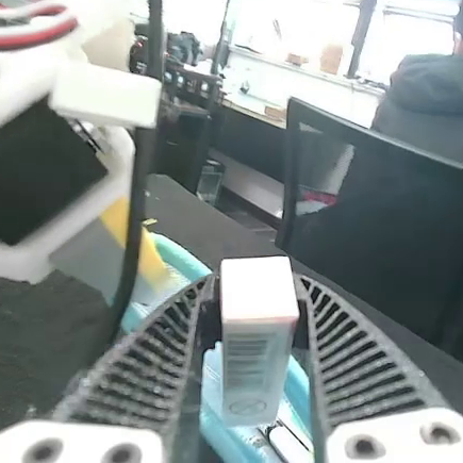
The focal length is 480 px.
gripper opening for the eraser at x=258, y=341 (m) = 0.017
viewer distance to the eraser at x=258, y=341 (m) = 0.118
